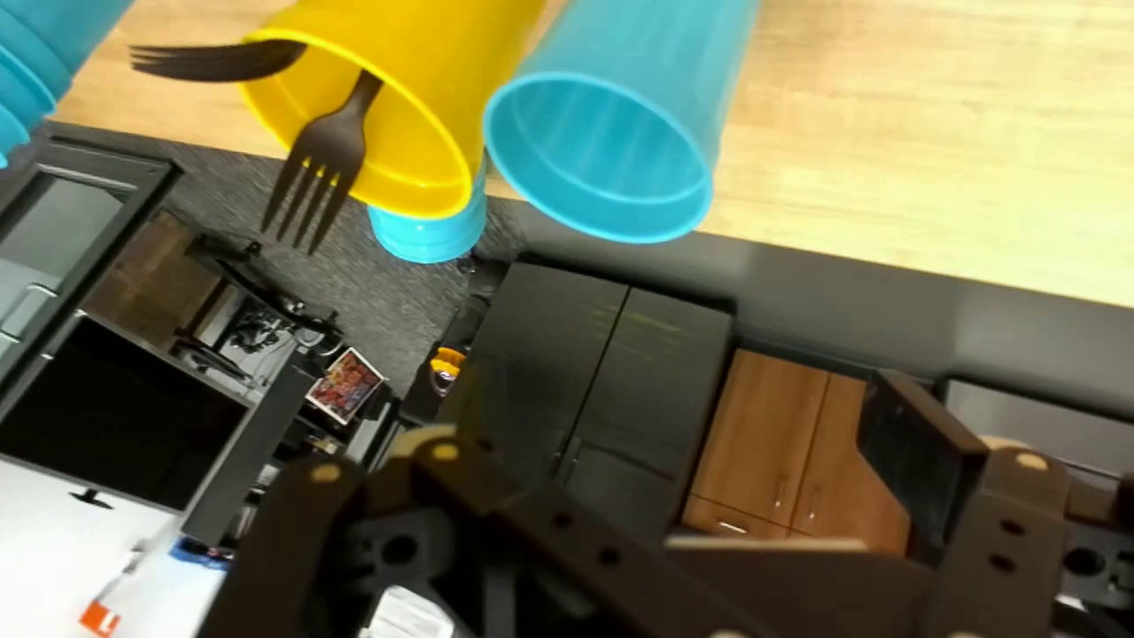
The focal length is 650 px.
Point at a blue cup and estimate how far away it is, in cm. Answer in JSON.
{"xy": [608, 113], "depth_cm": 24.9}
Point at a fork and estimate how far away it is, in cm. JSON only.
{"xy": [329, 147], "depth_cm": 24.8}
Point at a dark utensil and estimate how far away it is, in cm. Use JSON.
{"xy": [234, 63], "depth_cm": 20.3}
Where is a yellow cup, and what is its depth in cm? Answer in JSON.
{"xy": [438, 47], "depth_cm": 20.5}
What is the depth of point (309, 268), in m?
3.55
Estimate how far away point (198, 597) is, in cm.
395.2
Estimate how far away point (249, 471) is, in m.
4.00
